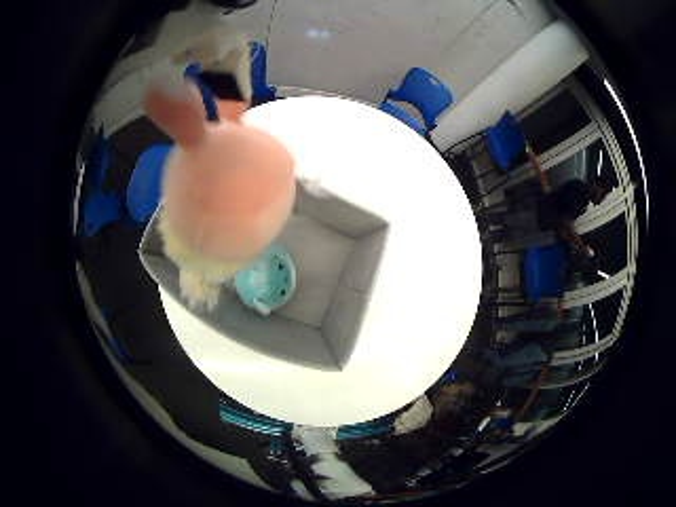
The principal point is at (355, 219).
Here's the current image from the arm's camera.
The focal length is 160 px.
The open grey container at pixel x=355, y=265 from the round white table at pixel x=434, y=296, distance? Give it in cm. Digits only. 30.9
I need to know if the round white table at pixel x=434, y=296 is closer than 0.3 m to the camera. No.
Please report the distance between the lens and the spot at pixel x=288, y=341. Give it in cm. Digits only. 17.6
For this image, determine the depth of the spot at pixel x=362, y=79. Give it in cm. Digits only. 129.4
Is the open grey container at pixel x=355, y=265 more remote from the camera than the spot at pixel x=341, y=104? No.
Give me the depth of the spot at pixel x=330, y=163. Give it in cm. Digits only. 41.6
